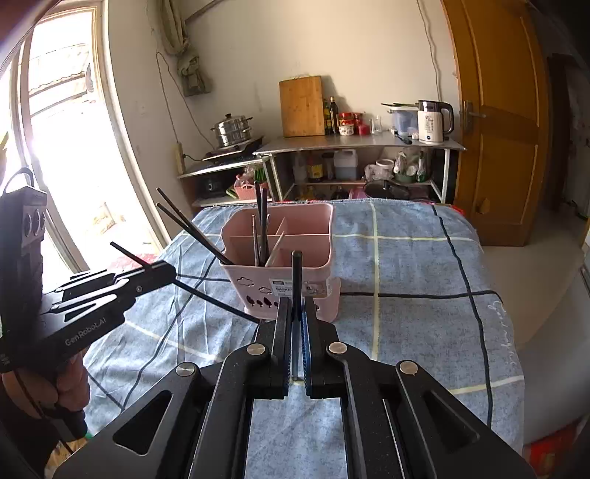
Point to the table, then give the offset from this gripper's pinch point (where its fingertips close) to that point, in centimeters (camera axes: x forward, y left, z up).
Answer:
(424,295), offset (17.8, -20.3, -3.8)

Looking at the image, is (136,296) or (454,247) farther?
(454,247)

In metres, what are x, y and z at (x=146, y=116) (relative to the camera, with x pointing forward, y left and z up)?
(1.087, 0.975, 0.871)

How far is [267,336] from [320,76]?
1.676m

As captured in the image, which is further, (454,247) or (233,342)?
(454,247)

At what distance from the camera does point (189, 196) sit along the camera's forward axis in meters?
1.598

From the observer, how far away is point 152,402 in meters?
0.048

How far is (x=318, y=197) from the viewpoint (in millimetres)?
1699

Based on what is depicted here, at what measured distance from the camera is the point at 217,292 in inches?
15.87

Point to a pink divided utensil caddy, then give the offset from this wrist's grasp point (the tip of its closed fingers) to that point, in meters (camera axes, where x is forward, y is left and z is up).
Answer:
(316, 252), offset (0.162, -0.029, 0.030)

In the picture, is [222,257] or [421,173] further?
[421,173]

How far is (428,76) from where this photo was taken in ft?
3.236

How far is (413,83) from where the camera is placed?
1.059 metres

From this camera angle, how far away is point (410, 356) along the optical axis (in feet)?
0.774

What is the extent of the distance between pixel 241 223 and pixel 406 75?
1.557 m

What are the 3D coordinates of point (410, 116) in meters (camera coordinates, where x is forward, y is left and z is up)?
(1.047, -0.692, 0.777)

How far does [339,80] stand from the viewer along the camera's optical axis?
1215 mm

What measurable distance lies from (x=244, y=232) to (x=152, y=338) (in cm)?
26.2

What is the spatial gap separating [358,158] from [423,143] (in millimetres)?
577
